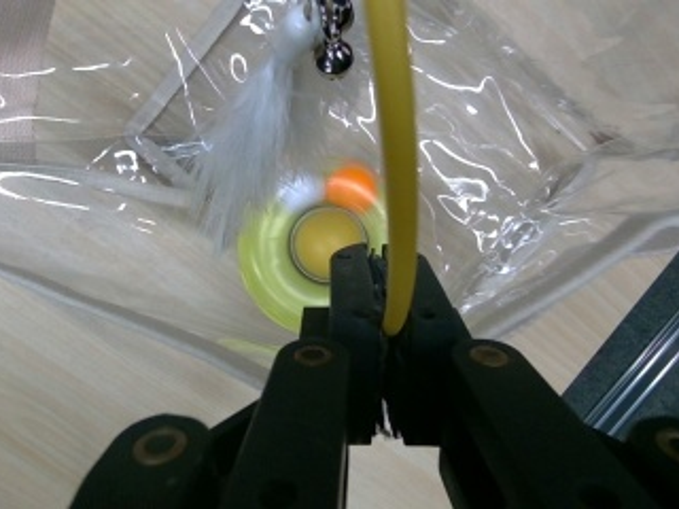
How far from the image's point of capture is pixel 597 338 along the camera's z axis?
33.8 cm

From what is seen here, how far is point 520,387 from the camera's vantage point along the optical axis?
67 millimetres

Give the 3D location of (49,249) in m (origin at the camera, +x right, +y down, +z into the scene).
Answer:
(-0.182, -0.003, 0.287)

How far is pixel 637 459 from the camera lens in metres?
0.058

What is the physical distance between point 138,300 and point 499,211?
0.809 feet

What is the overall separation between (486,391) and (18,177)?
1.023 feet

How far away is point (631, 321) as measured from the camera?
1094mm

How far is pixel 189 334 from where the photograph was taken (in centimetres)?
30.0

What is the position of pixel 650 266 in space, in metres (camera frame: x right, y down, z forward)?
(0.225, 0.008, 0.335)

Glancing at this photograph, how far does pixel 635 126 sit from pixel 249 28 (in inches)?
10.45

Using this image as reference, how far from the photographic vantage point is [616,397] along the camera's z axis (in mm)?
1114

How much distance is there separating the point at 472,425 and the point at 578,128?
305 mm

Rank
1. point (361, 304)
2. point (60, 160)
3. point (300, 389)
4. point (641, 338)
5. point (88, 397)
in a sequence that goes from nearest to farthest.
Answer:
point (300, 389), point (361, 304), point (60, 160), point (88, 397), point (641, 338)

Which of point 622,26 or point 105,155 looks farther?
point 622,26

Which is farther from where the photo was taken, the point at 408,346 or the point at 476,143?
the point at 476,143

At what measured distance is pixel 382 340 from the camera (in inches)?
3.46

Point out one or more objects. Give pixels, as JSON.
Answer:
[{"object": "yellow wand", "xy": [399, 160]}]

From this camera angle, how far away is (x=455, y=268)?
1.037 feet
